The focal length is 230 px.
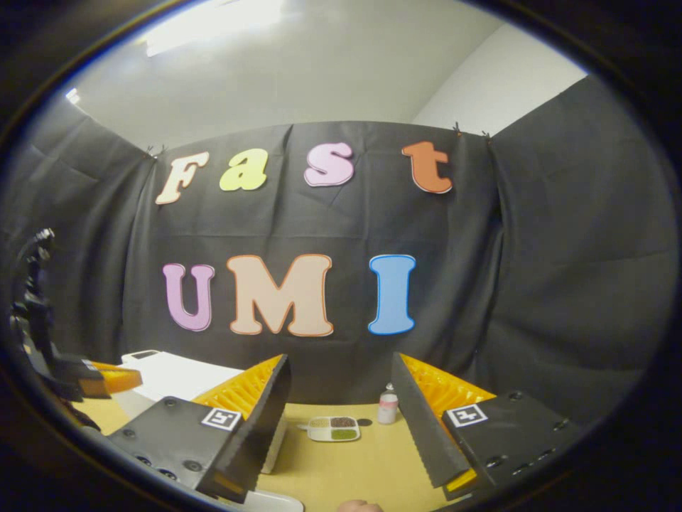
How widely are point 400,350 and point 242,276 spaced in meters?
0.64

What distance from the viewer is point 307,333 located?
0.74 metres

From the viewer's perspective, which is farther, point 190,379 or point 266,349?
point 266,349

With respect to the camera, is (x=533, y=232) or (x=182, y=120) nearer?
(x=533, y=232)

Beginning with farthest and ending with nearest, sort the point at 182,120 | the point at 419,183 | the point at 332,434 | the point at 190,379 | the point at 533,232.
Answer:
the point at 182,120 > the point at 419,183 > the point at 533,232 > the point at 332,434 > the point at 190,379

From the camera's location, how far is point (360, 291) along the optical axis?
0.76 meters

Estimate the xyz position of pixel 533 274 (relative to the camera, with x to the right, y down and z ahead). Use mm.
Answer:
(639, 66, 556)

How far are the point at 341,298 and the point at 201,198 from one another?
2.474 feet

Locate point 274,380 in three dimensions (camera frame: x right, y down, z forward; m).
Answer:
(-0.038, 0.080, 0.109)

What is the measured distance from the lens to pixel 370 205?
0.81 meters

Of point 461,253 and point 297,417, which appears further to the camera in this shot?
point 461,253

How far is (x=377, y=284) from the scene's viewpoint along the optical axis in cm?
77.0

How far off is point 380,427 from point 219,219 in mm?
1032

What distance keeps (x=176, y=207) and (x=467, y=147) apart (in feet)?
4.44

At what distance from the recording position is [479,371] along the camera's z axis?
0.68m

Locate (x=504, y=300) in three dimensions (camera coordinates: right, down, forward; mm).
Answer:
(602, 182, 673)

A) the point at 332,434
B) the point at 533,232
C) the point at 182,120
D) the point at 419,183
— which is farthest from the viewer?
the point at 182,120

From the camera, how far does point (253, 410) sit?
0.242 feet

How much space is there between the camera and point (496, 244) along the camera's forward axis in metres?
0.74

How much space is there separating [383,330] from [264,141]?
3.370 feet

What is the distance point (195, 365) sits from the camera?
491 millimetres

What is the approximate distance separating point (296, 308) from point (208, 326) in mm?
374

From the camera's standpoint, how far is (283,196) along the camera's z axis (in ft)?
2.73
